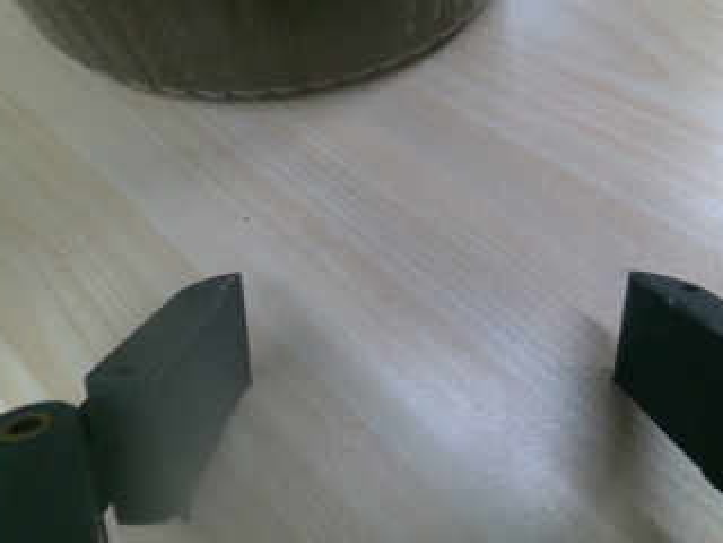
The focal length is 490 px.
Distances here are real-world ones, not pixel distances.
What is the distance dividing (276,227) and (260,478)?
0.058 metres

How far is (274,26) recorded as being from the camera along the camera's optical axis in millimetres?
122

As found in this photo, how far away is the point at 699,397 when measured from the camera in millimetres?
68

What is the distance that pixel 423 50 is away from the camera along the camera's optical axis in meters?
0.150

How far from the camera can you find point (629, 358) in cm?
8.3

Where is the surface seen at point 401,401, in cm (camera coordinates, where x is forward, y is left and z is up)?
(10.1, -0.8, -2.7)

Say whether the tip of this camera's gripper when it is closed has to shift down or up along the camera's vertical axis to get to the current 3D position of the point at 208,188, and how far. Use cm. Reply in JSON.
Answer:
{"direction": "up", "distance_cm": 2.8}

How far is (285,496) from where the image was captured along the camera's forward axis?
0.094m

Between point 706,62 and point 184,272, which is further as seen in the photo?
point 706,62

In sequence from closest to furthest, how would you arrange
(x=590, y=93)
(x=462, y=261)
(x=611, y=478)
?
(x=611, y=478) → (x=462, y=261) → (x=590, y=93)

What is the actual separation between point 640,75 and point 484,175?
0.204 ft

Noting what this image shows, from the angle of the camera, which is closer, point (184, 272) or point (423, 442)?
point (423, 442)

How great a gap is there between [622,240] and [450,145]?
0.164ft

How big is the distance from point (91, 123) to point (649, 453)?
0.535 feet

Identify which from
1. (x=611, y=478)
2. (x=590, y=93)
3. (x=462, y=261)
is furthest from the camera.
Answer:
(x=590, y=93)

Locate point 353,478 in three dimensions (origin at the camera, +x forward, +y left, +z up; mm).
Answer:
(95, 1, -40)

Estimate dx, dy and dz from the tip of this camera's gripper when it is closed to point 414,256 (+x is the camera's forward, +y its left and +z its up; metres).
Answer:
(0.005, 0.002, 0.010)

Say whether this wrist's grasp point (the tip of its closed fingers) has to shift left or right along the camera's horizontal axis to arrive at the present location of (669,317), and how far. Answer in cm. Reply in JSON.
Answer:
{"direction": "right", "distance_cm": 3.2}

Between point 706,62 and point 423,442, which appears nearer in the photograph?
point 423,442

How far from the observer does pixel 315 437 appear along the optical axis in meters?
0.099

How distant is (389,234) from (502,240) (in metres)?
0.027

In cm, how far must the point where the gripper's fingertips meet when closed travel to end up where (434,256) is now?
1.1

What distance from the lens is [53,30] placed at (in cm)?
14.2

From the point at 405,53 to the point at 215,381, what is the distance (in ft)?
0.359

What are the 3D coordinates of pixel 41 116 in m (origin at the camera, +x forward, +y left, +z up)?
(0.146, 0.092, 0.045)

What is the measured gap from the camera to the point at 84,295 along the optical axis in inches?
4.62

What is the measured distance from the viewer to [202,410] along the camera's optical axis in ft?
0.247
